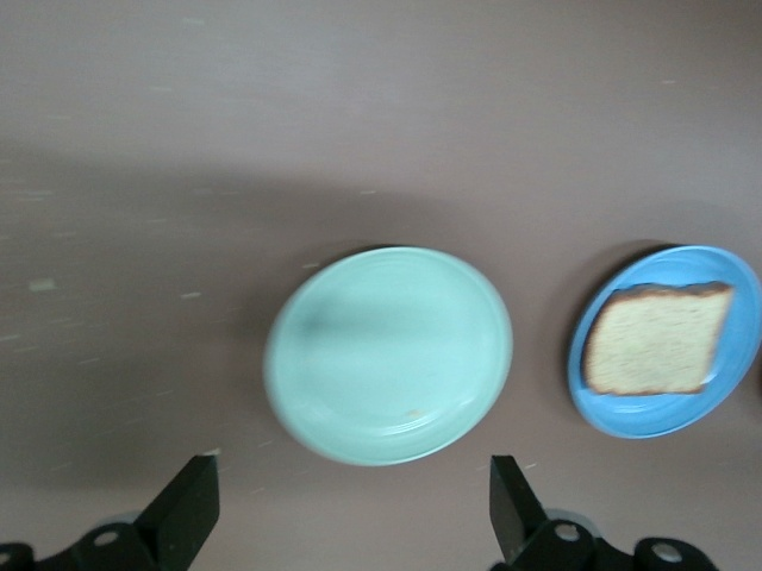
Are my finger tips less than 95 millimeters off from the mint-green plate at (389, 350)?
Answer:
No.
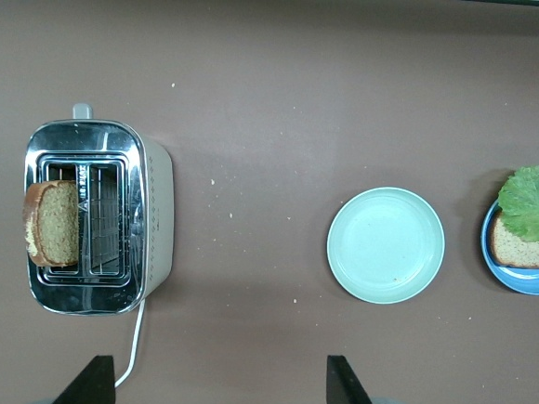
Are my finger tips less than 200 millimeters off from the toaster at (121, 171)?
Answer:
No.
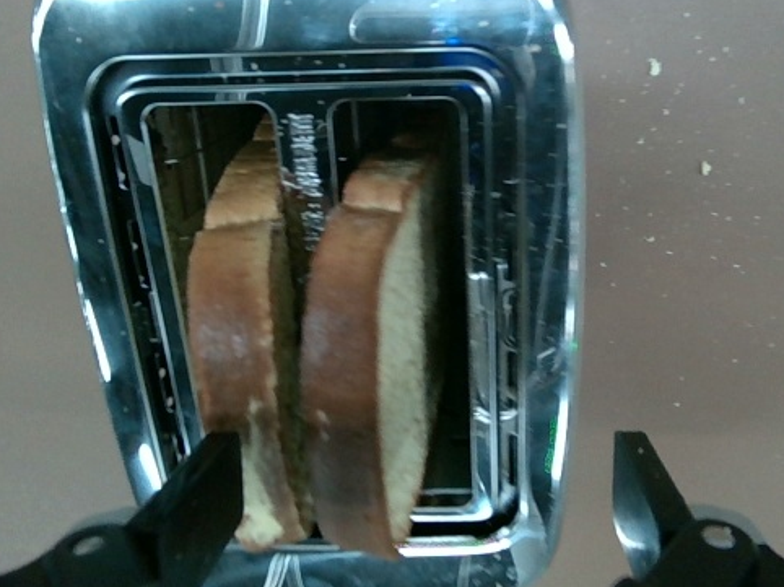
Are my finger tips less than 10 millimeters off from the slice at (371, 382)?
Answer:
No.
